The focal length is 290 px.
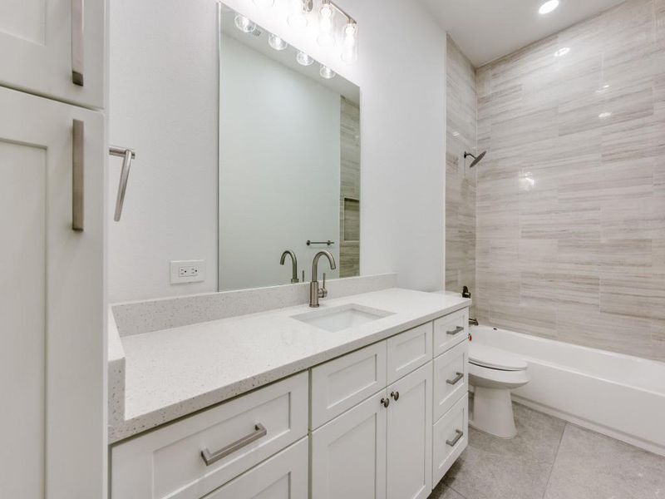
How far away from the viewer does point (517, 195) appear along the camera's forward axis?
2.66 metres

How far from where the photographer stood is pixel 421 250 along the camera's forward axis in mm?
2197

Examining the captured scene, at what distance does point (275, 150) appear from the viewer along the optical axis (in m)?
1.35

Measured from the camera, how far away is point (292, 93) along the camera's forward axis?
55.4 inches

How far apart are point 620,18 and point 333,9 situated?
2.31 metres

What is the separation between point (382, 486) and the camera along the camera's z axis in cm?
102

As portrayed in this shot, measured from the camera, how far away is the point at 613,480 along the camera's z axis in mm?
1487

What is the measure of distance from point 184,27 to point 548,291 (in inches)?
120

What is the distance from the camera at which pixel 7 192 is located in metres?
0.35

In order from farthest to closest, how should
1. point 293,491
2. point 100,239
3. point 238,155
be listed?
1. point 238,155
2. point 293,491
3. point 100,239

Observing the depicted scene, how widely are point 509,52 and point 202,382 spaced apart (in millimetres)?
3593

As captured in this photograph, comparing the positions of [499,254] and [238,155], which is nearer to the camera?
[238,155]

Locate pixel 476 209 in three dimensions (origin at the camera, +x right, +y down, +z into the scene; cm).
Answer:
(149, -41, 294)

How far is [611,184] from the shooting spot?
2.18 metres

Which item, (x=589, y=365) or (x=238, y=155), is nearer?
(x=238, y=155)

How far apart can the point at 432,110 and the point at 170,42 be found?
1948 millimetres

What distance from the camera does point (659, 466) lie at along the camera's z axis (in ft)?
5.14

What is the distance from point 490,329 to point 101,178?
9.97 feet

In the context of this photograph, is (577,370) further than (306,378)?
Yes

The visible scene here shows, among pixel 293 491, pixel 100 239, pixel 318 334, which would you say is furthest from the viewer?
pixel 318 334

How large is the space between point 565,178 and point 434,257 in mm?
1303

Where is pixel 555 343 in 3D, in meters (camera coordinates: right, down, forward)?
(1.87, 0.78, 2.39)

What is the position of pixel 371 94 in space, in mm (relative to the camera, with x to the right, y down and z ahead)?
(242, -970, 1783)
